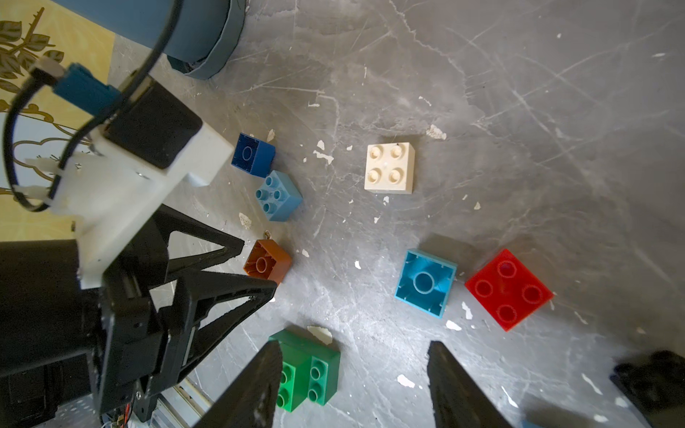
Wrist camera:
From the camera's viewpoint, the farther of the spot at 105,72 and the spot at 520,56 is the spot at 105,72.
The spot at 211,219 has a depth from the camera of 29.4 cm.
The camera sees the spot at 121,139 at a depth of 11.4 cm.
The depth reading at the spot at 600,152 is 13.7 cm.
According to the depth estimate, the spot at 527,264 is 14.9 cm from the camera.
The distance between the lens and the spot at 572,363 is 13.6 cm.
